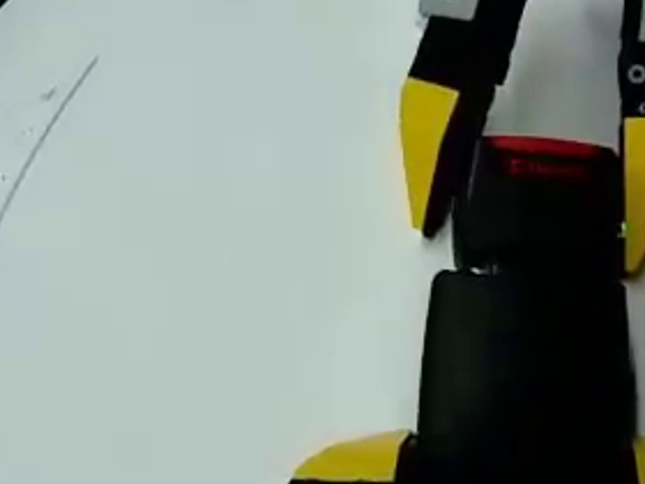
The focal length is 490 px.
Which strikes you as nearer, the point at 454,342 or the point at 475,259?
the point at 454,342

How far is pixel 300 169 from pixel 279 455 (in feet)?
0.356

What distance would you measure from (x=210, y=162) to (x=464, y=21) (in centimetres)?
12.7

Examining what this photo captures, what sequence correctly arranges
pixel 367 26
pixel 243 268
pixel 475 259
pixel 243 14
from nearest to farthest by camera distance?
1. pixel 475 259
2. pixel 243 268
3. pixel 367 26
4. pixel 243 14

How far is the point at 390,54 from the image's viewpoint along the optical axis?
8.67 inches

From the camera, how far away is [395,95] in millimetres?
203

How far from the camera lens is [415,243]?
16.2 centimetres

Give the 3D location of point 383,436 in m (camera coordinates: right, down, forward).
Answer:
(0.012, 0.048, 0.113)

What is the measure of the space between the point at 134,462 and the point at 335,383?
8.3 centimetres

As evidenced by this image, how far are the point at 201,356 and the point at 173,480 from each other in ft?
0.147

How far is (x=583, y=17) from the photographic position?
0.201m

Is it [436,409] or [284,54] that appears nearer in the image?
[436,409]

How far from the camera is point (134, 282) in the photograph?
19.3 centimetres

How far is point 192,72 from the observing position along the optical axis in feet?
0.862

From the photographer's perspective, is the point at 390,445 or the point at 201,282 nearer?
the point at 390,445

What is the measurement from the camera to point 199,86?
0.828ft

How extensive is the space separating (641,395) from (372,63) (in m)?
0.183

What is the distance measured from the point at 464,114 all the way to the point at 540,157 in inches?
1.12

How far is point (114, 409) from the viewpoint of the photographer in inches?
6.54

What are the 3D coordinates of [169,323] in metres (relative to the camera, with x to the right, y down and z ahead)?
(-0.060, 0.030, 0.177)

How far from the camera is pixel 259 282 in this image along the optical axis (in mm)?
174

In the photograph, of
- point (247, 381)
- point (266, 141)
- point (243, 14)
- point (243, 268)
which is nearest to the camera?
point (247, 381)

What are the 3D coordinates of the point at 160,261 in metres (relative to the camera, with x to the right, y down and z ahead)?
(-0.068, 0.009, 0.194)
